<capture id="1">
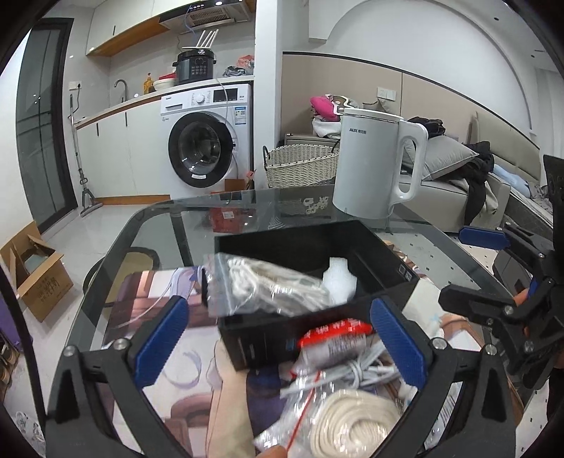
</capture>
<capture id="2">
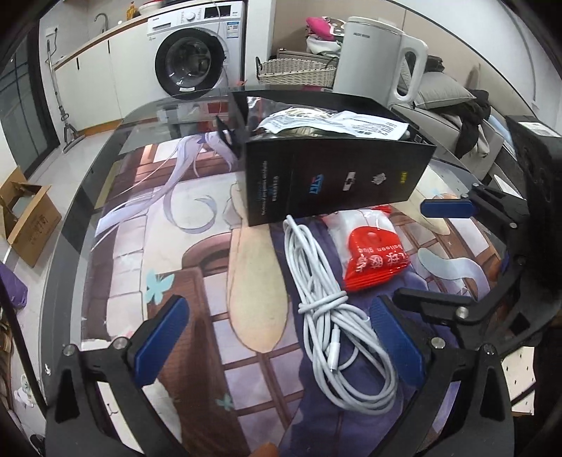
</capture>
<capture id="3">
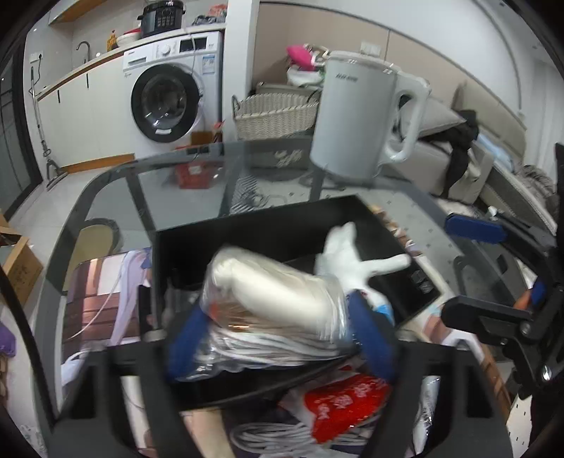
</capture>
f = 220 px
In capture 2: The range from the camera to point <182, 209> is 0.177 m.
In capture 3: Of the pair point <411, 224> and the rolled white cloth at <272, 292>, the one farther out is point <411, 224>.
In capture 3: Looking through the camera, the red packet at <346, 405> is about 0.082 m away.
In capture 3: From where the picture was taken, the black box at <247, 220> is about 0.166 m away.
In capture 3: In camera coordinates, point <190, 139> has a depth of 1.114 m.
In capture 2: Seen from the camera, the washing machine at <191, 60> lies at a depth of 0.957 m.
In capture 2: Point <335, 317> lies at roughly 0.113 m from the camera.
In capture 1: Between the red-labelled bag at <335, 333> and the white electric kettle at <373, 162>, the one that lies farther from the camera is the white electric kettle.
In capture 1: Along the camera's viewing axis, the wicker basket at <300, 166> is 1.023 m out.
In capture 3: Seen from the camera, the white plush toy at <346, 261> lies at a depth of 0.163 m.
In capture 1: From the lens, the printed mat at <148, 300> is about 0.231 m away.
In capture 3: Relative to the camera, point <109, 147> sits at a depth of 1.145 m.
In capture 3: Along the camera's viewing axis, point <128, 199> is 0.299 m out.
